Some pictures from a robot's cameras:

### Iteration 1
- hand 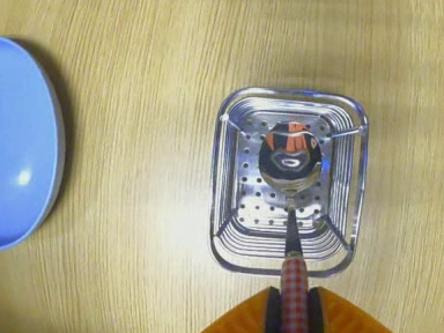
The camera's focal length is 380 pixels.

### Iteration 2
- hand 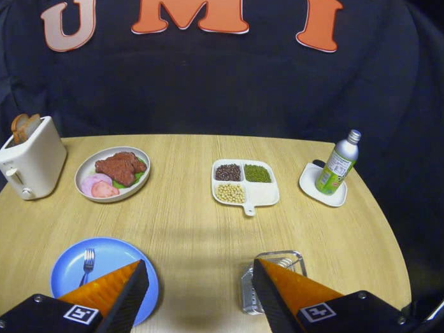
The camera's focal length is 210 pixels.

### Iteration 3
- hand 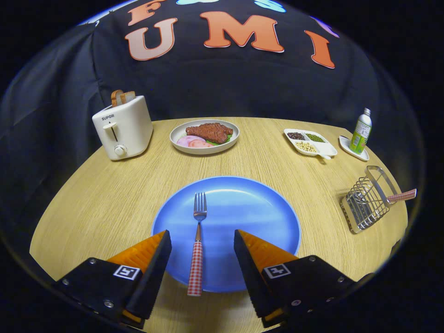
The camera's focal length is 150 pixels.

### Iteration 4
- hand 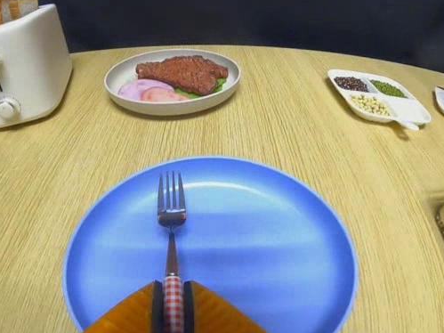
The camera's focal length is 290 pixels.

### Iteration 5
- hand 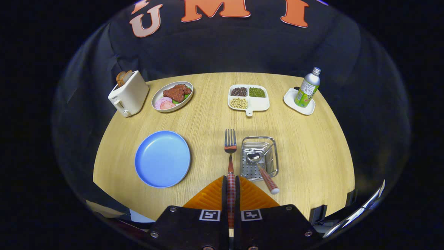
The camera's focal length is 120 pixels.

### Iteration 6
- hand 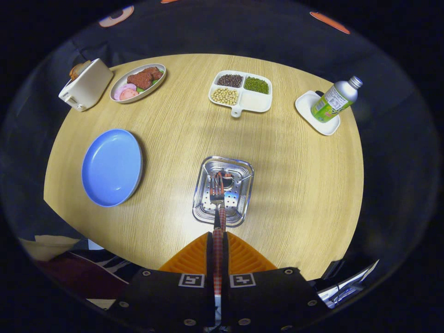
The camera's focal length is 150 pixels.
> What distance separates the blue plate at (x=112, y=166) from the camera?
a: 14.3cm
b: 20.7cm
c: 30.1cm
c
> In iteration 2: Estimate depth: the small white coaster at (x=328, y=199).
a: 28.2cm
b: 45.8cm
b
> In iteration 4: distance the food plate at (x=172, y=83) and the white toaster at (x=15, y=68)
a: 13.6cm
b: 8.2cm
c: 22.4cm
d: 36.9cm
c
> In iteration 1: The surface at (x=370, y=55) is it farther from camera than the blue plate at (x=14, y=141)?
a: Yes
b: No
b
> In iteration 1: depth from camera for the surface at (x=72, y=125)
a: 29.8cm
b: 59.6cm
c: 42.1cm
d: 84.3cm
a
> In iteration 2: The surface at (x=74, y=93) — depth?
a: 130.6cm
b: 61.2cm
b
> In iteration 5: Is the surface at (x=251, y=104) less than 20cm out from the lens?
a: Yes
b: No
b
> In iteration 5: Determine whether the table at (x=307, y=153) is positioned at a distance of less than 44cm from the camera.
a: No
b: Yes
b
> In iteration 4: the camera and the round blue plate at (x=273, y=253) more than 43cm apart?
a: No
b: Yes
a
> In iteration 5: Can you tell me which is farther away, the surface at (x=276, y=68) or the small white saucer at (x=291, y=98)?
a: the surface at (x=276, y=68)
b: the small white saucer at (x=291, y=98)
a
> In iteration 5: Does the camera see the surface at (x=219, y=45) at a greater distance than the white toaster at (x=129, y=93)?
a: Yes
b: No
a
